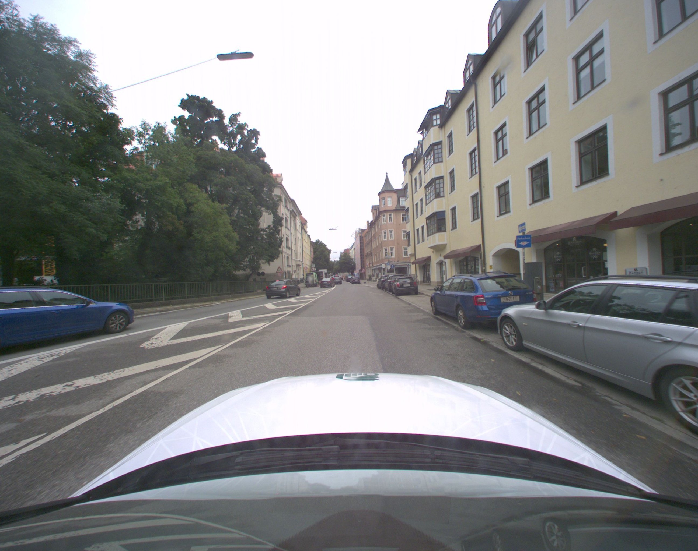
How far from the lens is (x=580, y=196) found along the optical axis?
10572 millimetres

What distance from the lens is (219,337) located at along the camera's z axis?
22.7 feet

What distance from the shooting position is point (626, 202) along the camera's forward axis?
8915 mm

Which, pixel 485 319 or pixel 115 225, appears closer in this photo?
pixel 485 319

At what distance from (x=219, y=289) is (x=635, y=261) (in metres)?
31.6

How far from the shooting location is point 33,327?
5.96 meters

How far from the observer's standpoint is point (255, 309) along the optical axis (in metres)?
13.5

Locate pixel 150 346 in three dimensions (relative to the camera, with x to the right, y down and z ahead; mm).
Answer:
(-4738, 1672, 6098)

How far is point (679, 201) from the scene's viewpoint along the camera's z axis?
23.5ft

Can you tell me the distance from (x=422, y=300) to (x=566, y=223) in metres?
7.52

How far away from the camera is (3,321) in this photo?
5468mm

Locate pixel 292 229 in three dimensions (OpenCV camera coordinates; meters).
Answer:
(-13.96, -9.89, 58.95)

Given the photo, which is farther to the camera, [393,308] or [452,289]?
[393,308]

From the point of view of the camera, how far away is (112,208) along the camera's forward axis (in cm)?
1197

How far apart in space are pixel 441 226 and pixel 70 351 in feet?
89.1

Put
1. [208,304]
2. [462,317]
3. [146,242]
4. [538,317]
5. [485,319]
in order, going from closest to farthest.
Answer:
[538,317]
[485,319]
[462,317]
[208,304]
[146,242]

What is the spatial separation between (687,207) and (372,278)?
53178 mm

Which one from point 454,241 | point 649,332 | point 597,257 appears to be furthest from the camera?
point 454,241

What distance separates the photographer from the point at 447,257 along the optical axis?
866 inches

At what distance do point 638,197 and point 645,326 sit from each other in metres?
8.98

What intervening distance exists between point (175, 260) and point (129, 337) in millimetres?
16244

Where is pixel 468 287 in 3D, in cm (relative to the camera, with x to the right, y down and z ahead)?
(305, 35, 692)

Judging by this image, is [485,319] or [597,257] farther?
[597,257]
